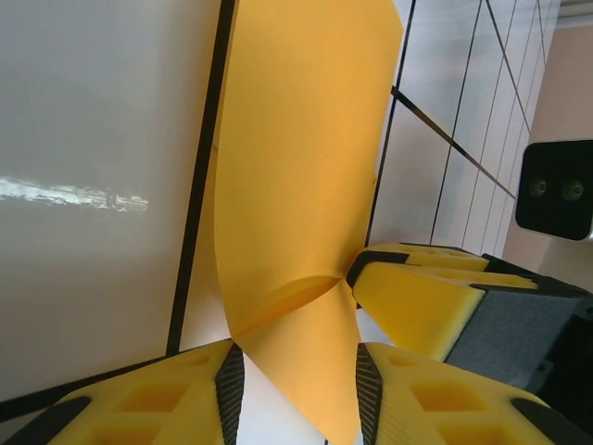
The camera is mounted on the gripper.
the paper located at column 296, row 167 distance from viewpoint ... 113 mm
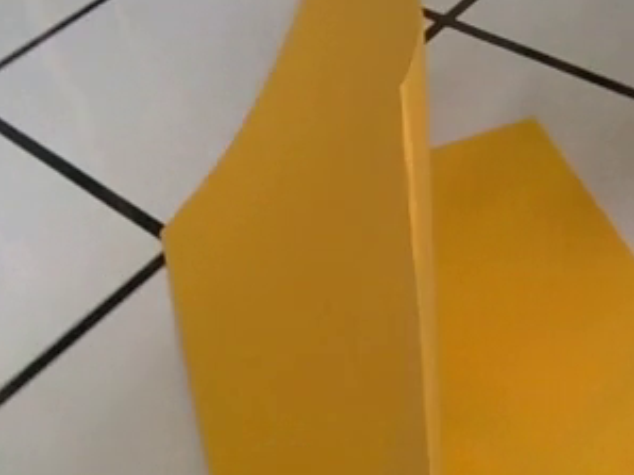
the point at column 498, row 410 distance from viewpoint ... 153 mm
